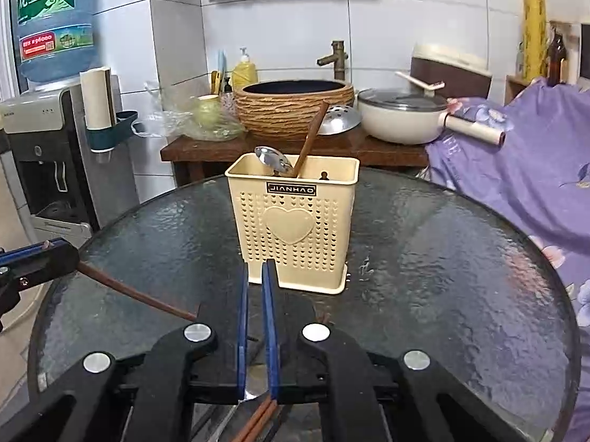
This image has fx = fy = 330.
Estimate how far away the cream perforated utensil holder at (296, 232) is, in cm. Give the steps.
Real span ≈ 13.3 cm
Edge pixels: (234, 213), (349, 227)
Apparent span = √((349 - 234)² + (227 - 213)²) = 116 px
Distance = focal length · real span / apparent span = 330 · 13.3 / 116 = 37.8 cm
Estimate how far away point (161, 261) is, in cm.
48.1
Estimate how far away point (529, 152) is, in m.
0.626
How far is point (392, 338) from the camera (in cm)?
30.9
